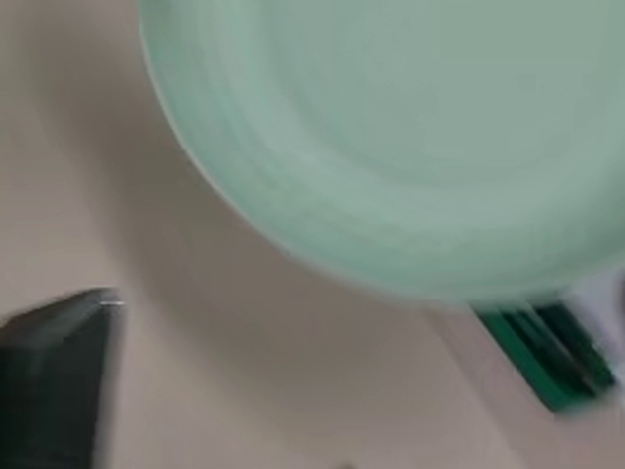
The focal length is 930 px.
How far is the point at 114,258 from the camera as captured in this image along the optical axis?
0.396 metres

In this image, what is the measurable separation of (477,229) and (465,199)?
1.2cm

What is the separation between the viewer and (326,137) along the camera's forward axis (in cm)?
33.6

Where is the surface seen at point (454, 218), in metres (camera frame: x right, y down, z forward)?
(0.049, -0.006, 0.327)

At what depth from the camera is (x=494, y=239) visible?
32.2 centimetres

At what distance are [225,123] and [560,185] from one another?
0.118m

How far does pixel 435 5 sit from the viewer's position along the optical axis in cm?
32.8

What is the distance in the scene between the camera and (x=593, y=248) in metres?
0.311

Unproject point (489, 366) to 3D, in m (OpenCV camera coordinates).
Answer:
(0.108, 0.081, 0.573)

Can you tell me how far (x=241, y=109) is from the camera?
33.5 cm

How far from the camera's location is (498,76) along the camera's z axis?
1.068 feet

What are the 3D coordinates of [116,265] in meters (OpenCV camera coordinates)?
(-0.083, 0.013, 0.393)

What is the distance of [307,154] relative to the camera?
1.102ft

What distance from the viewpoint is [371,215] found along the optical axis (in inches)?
13.04
